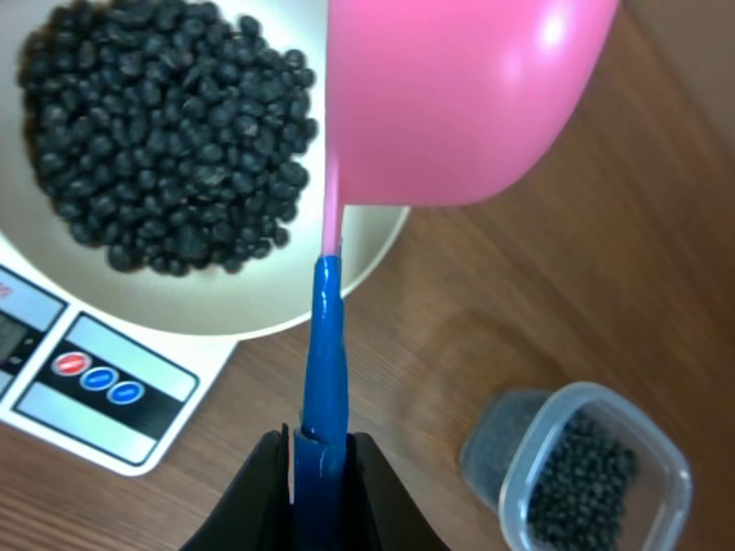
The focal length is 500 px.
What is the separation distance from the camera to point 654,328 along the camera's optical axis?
46.6 centimetres

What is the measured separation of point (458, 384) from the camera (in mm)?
361

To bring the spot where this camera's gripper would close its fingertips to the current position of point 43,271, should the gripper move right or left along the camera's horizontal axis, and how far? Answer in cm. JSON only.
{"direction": "left", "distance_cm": 9.1}

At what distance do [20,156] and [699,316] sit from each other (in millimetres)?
555

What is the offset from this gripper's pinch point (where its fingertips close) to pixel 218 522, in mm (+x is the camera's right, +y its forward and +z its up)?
(-9, -35, 4)

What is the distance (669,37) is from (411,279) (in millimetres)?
313

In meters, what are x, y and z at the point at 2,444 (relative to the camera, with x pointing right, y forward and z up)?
(-0.178, 0.224, -0.083)

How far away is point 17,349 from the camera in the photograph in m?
0.209

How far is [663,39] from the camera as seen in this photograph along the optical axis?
43.6 cm

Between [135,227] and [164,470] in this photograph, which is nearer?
[135,227]

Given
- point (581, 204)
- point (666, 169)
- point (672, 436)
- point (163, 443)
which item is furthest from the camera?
point (672, 436)

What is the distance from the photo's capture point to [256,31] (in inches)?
8.80

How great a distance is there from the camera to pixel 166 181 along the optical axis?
198mm

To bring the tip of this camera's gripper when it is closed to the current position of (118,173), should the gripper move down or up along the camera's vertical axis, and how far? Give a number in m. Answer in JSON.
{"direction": "up", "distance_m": 0.076}

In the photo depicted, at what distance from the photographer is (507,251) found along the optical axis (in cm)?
37.5

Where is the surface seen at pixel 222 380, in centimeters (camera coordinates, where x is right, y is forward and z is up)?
(-8.3, 27.6, -6.0)

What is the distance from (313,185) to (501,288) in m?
0.187

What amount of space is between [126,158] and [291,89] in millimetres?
86

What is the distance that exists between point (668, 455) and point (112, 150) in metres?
0.396

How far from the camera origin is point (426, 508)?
0.354 meters

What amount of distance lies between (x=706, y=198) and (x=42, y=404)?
557 millimetres

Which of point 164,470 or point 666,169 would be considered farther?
point 666,169

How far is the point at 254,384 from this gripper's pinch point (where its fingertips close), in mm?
202

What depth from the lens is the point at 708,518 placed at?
1.731ft

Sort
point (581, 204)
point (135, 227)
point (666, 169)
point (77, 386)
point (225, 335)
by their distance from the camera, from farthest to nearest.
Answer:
point (666, 169) > point (581, 204) > point (77, 386) > point (135, 227) > point (225, 335)

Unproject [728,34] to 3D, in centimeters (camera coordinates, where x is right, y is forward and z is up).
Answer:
(27.7, 40.9, 18.7)
